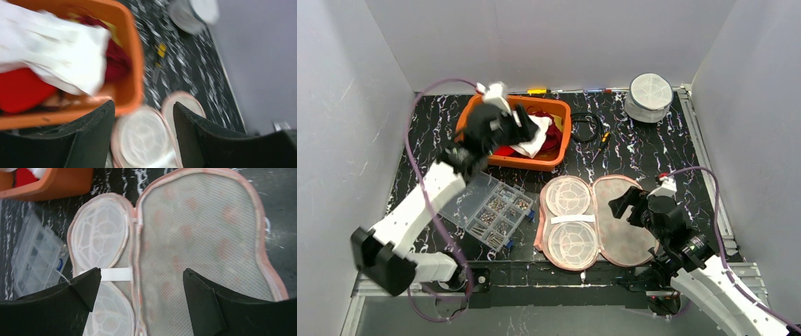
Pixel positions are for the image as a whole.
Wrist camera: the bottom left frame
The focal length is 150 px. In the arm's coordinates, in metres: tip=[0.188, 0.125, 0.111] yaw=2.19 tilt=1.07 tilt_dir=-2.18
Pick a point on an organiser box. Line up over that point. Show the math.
Organiser box: at (31, 259)
Spot straight below the gripper: (177, 270)
Error right in the picture ≈ -0.391 m
Error up in the picture ≈ 0.031 m
Picture right, in the arm's axes = (cos(yaw), sin(yaw)) = (cos(2.19), sin(2.19)) = (-0.580, 0.814)
Picture up, in the arm's axes = (-sin(yaw), cos(yaw)) = (-0.814, -0.580)
Move = error right × picture right + error up × picture up = -0.391 × (-0.580, 0.814) + 0.031 × (-0.814, -0.580) = (0.202, -0.336) m
Goal = tip + move = (0.188, 0.125) + (0.202, -0.336) = (0.390, -0.211) m
Length of the move = √(0.202² + (-0.336)²) = 0.392 m
Lined up to begin with (within 0.02 m)? 0.392 ≥ 0.02, so no
